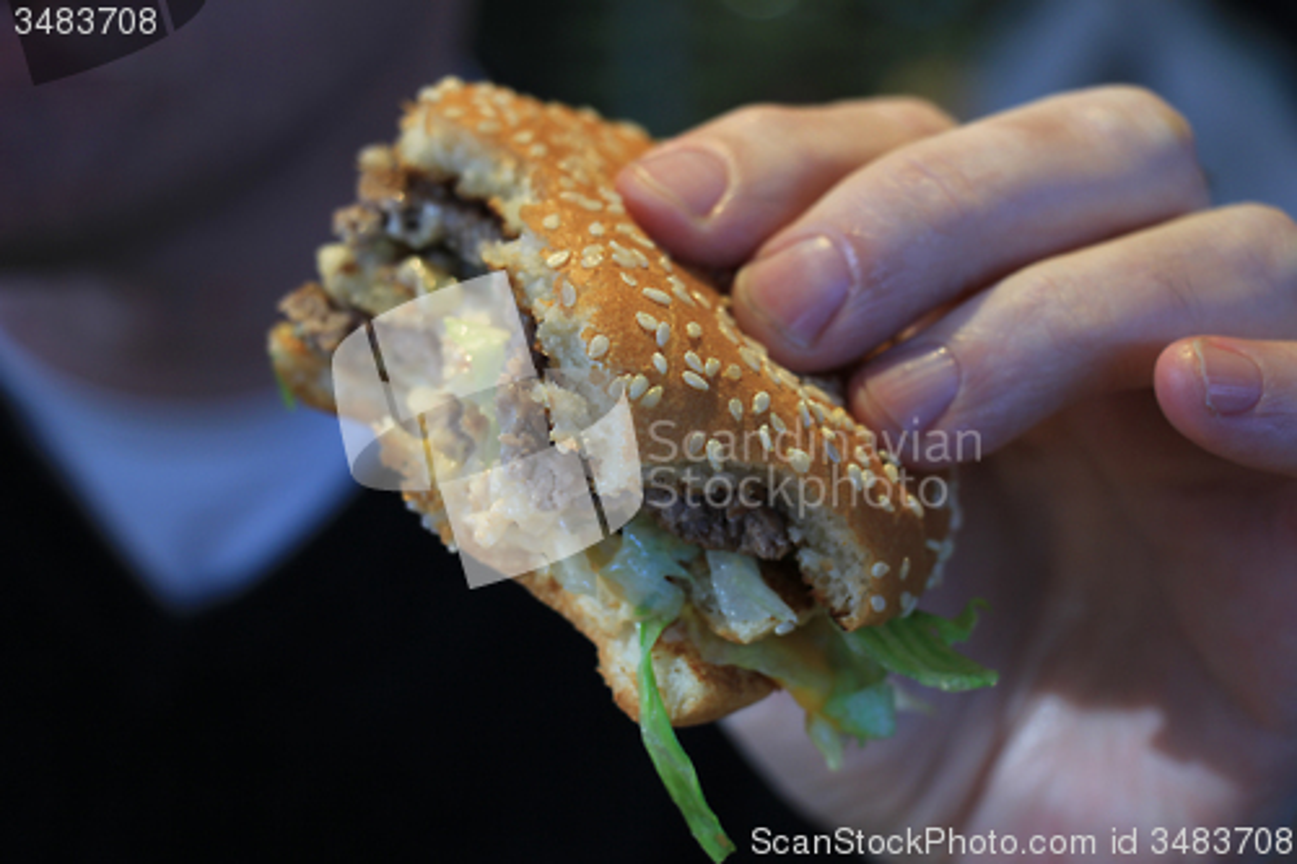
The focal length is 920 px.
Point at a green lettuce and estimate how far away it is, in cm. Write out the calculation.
Position in the image: (675, 753)
Edge pixels: (636, 626), (714, 860)
Size in the image = √((714 − 636)² + (860 − 626)²) = 247 px
True size ≈ 3.3 cm
Distance from the camera = focal length × true size ÷ size in the image = 920 × 3.3 ÷ 247 = 12.3 cm
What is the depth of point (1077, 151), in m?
0.139
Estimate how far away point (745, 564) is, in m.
0.125
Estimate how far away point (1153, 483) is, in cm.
15.0
